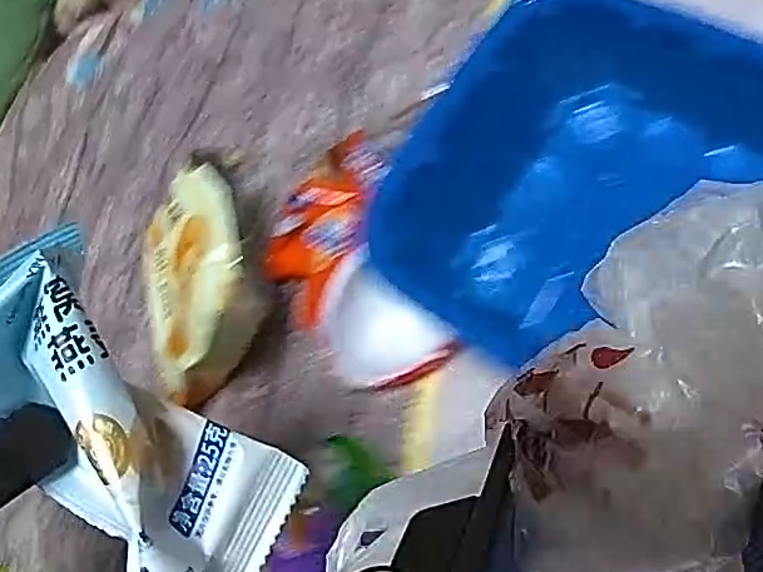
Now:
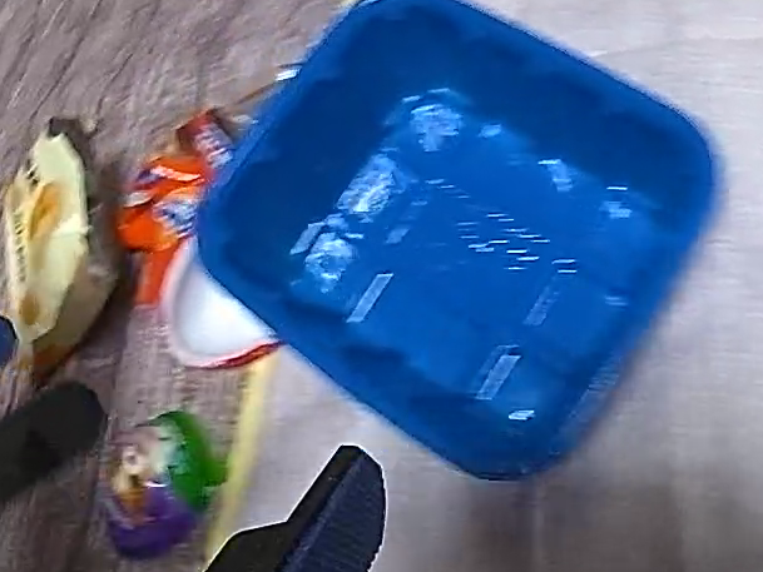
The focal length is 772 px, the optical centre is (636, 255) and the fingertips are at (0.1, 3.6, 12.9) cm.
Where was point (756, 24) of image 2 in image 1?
out of view
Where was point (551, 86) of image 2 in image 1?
[723, 69]
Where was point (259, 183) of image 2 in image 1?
[424, 187]
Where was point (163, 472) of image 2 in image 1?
[326, 497]
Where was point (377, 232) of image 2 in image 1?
[547, 234]
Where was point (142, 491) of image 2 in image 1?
[304, 518]
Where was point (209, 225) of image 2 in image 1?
[377, 232]
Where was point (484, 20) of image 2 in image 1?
[644, 9]
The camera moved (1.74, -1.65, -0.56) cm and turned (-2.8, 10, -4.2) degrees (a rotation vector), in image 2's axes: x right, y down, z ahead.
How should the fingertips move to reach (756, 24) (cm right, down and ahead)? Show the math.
Match in image 1: out of view, so can't triangulate
Depth by eye ≈ 30.5 cm
Right of the camera ≈ 4.9 cm
Down from the camera ≈ -9.5 cm
From the fingertips = (right, down, depth) - fingertips = (4.9, -9.5, 30.5) - (0.1, 3.6, 12.9) = (4.8, -13.1, 17.6) cm
Would the fingertips close on that exact spot? no
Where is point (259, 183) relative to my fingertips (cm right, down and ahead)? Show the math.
Match in image 1: (424, 187)
Lens distortion: too large to triangulate
Depth by eye ≈ 23.6 cm
Right of the camera ≈ -12.6 cm
Down from the camera ≈ -2.4 cm
From the fingertips = (right, down, depth) - fingertips = (-12.6, -2.4, 23.6) - (0.1, 3.6, 12.9) = (-12.7, -6.0, 10.7) cm
Would the fingertips close on that exact spot? no
